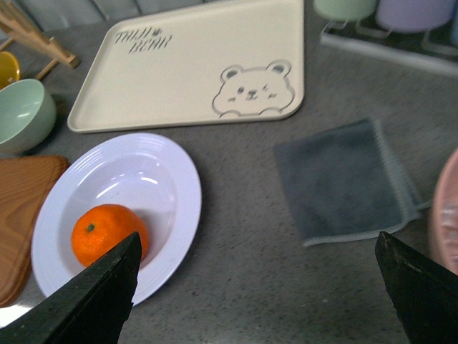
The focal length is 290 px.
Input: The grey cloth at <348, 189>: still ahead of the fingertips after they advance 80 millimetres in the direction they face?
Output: yep
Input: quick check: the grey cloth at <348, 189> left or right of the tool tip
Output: right
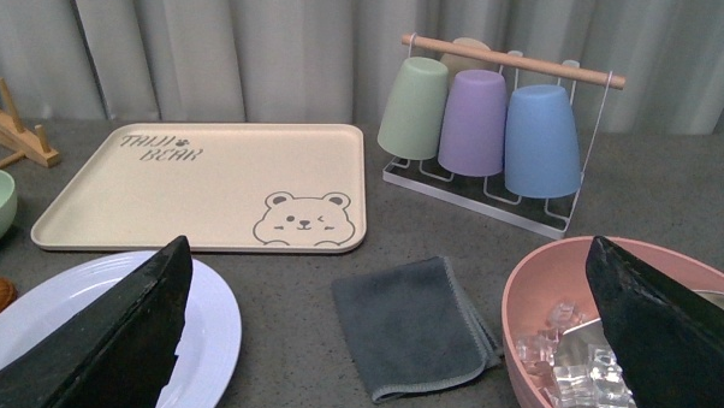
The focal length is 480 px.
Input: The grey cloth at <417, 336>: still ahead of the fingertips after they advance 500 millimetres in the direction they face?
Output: nope
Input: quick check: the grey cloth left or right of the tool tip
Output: right
